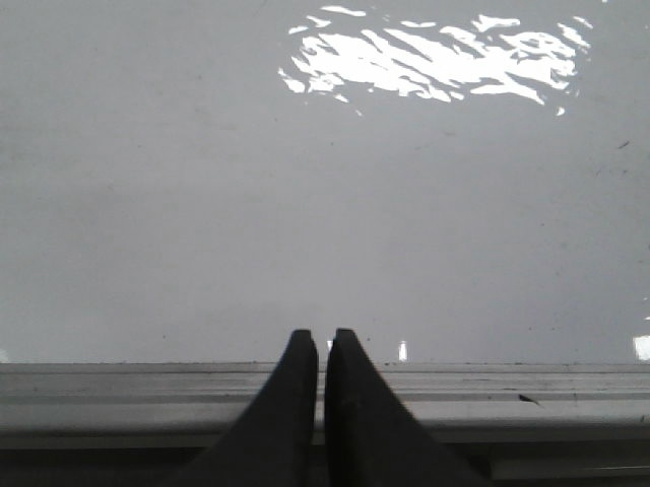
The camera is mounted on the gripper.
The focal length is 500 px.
pixel column 281, row 270 depth: 17 centimeters
pixel column 307, row 150 depth: 18 centimeters
pixel column 500, row 268 depth: 18 centimeters
pixel column 212, row 105 depth: 18 centimeters
pixel column 248, row 194 depth: 18 centimeters
